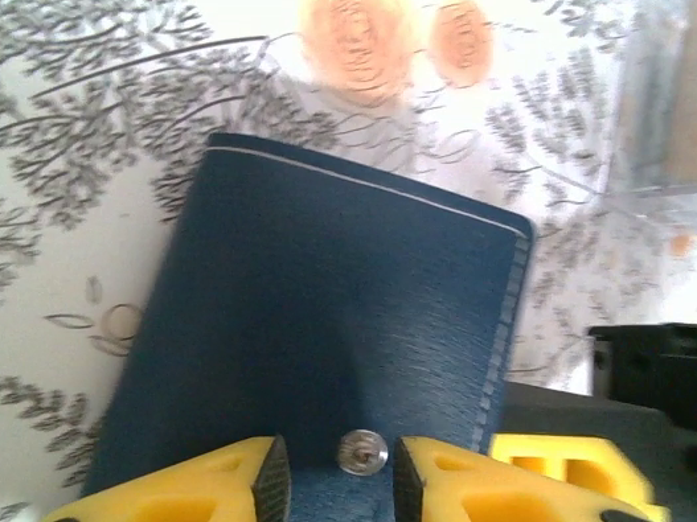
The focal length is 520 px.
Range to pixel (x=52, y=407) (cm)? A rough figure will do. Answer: 9 cm
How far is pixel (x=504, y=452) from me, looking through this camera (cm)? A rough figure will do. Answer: 11 cm
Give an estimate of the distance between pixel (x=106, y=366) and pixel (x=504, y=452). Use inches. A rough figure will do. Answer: 3 in
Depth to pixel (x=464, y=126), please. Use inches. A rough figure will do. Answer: 6 in
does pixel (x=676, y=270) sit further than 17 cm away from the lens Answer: Yes
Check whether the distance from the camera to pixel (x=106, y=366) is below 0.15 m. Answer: Yes
